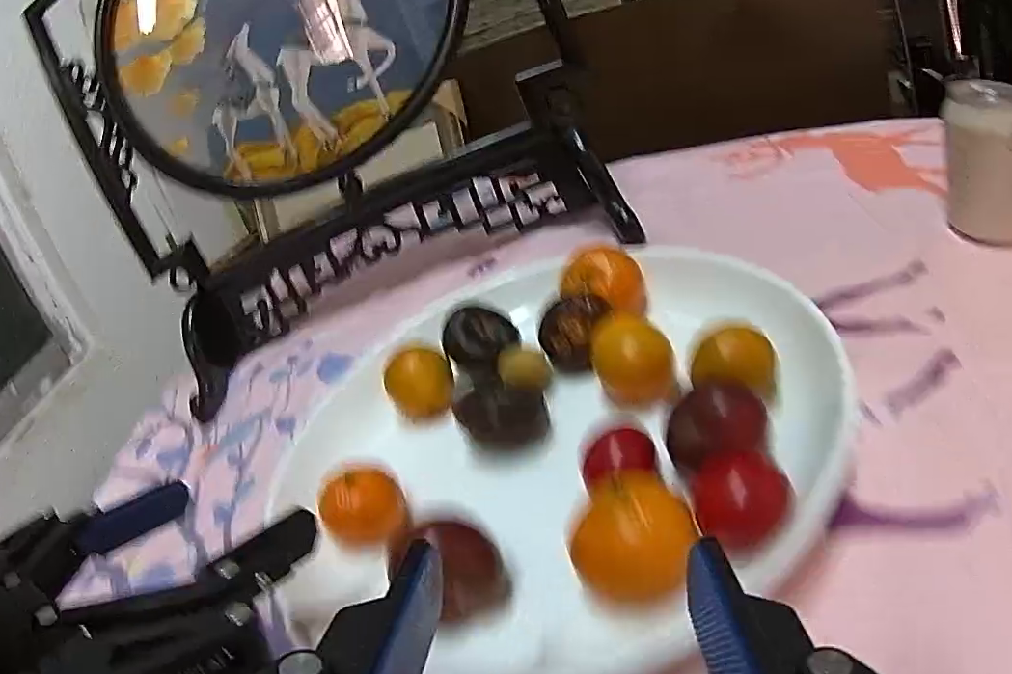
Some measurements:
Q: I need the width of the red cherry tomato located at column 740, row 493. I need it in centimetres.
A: 3.0 centimetres.
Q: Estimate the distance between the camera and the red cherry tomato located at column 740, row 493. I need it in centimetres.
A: 17.2 centimetres.
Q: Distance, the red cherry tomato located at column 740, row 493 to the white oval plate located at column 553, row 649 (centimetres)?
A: 7.9 centimetres.
